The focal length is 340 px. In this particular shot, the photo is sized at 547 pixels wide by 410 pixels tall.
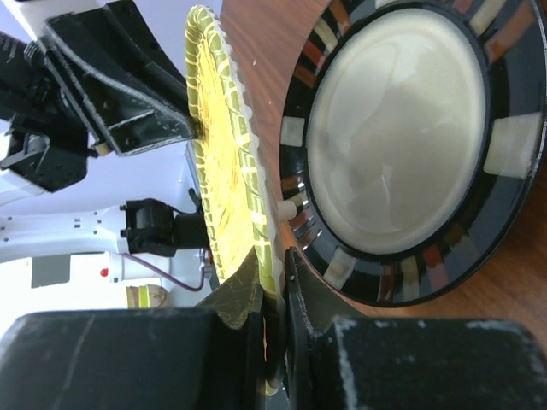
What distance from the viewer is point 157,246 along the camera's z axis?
53.3 cm

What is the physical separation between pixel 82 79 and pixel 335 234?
0.217 metres

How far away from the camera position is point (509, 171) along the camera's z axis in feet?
0.471

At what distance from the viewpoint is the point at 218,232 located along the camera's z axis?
0.736ft

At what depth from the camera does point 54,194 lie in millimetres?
767

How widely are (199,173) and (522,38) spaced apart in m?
0.195

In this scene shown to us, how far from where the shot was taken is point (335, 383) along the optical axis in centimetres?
3.3

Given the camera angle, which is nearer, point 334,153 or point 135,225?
point 334,153

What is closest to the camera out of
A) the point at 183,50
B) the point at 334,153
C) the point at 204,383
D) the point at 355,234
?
the point at 204,383

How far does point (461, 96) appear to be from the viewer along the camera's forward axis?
17.6 centimetres

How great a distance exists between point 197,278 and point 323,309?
0.675 meters

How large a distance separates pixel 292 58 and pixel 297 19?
4.2cm

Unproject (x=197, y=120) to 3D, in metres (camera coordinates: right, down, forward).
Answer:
(-0.055, -0.059, 0.223)

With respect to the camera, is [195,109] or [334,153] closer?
[195,109]

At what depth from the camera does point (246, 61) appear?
0.499 metres

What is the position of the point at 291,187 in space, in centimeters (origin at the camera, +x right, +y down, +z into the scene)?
(1.1, -2.1, 31.1)

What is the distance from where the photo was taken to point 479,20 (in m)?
0.160
